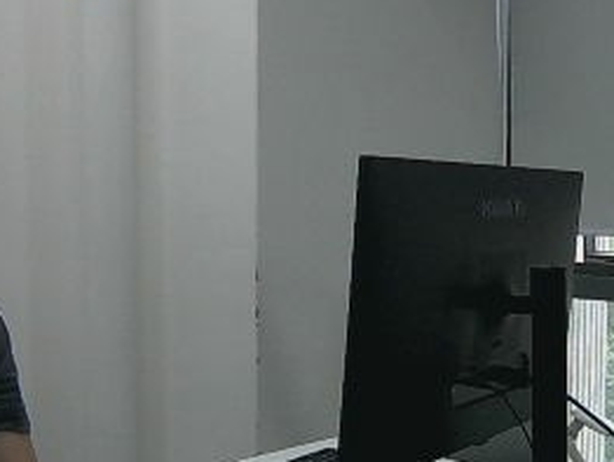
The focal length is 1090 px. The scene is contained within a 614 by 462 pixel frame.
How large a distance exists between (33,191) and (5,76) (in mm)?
281

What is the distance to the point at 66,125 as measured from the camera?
272.5cm

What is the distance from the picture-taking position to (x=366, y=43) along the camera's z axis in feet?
8.759

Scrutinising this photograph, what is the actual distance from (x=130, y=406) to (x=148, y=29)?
0.897 metres

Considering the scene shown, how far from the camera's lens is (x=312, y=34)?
254.2 centimetres

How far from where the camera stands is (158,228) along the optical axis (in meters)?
2.647

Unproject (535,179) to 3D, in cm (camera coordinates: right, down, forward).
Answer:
(27.5, -6.3, 129.6)

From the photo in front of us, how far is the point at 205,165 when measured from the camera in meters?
2.529

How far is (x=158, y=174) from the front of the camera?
264.0 centimetres

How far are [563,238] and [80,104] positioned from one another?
5.175 ft

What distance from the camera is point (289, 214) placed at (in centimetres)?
249.8

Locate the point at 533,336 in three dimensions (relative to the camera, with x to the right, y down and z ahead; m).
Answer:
(0.250, 0.117, 1.184)

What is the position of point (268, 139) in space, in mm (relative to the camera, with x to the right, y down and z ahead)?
(-82, -200, 2449)

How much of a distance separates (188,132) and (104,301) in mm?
449

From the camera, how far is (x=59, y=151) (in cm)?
274.9

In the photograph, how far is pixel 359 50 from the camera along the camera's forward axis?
8.694 ft
